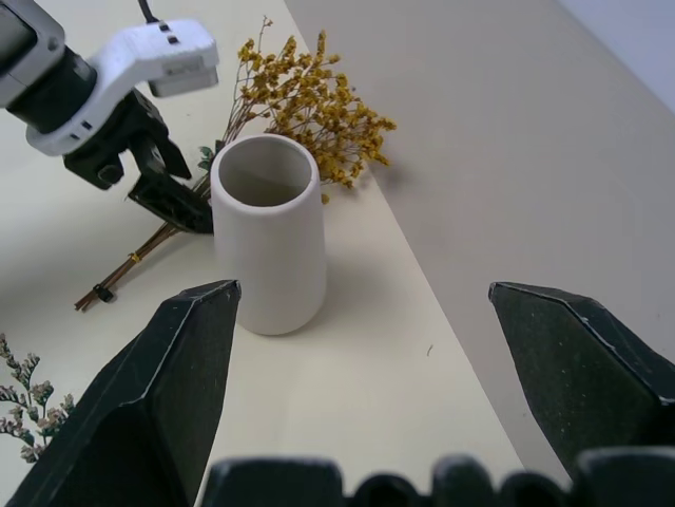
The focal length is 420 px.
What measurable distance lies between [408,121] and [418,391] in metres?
0.29

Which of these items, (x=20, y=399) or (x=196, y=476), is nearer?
(x=196, y=476)

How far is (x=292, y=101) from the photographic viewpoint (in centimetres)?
35.8

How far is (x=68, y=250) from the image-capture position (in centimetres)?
33.0

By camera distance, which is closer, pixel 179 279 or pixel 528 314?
pixel 528 314

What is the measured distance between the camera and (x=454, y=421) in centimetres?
29.5

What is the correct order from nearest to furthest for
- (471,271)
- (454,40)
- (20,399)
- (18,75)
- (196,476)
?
(196,476)
(18,75)
(20,399)
(471,271)
(454,40)

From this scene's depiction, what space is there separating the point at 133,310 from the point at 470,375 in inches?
10.23

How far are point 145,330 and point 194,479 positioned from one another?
0.090 ft

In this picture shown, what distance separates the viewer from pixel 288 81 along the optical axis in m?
0.35

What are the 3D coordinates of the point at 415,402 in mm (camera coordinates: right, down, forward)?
(60, 108, 299)

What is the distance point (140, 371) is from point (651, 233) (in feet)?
1.58

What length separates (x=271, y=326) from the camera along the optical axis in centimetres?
30.2

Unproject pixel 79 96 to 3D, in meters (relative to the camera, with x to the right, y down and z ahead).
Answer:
(-0.144, -0.089, 0.234)

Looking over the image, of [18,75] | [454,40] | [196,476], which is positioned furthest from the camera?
[454,40]

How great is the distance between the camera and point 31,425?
0.27m

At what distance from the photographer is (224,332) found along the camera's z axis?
0.09 metres

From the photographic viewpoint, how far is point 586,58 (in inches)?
22.03

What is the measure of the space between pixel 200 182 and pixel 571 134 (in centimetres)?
40.7

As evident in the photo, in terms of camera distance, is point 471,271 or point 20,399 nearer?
point 20,399

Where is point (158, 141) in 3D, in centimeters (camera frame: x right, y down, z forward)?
(-12.2, -7.9, 29.2)

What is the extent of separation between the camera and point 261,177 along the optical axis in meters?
0.25

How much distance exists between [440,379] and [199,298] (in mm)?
270
